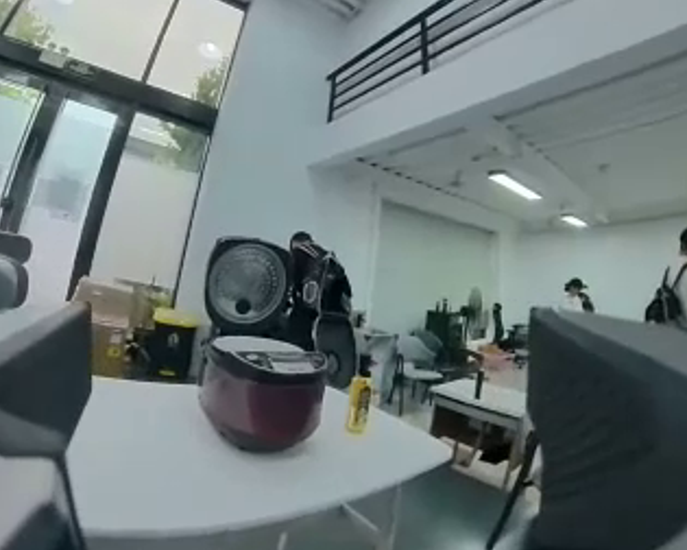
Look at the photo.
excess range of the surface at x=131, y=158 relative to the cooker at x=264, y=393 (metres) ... 2.12
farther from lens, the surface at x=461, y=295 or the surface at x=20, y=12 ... surface at x=461, y=295
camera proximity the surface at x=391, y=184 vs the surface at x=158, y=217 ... surface at x=158, y=217
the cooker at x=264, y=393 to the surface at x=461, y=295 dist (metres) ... 5.45
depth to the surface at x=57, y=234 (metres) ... 2.46
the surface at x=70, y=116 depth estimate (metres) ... 2.32
